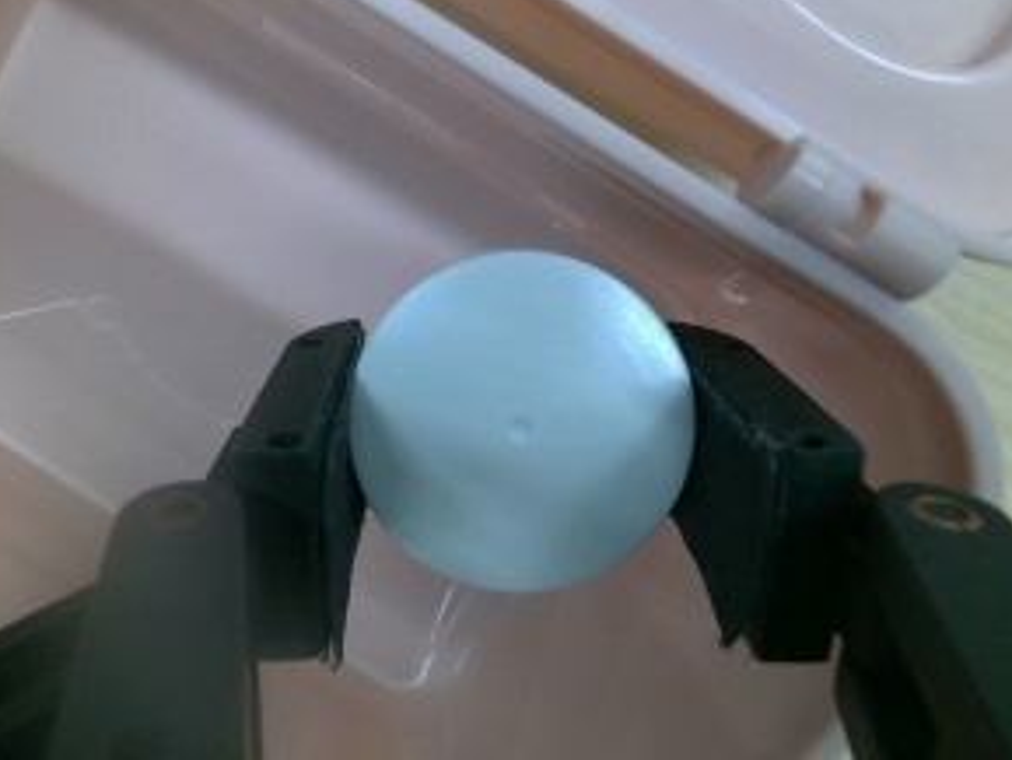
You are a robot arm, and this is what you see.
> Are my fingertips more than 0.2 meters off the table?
nope
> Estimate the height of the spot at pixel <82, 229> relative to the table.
0.000 meters
